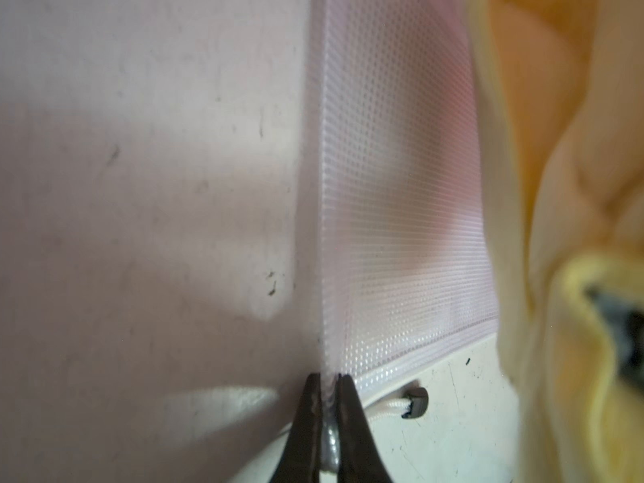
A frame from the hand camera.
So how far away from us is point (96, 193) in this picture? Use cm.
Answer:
5.3 centimetres
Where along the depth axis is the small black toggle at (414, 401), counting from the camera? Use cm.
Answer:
13.8 centimetres
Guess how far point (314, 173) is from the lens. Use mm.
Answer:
84 millimetres
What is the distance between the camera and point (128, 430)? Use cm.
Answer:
6.3 centimetres
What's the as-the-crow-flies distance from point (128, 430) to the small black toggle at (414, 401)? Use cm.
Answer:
12.4 centimetres
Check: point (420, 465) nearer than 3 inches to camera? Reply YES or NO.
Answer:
NO
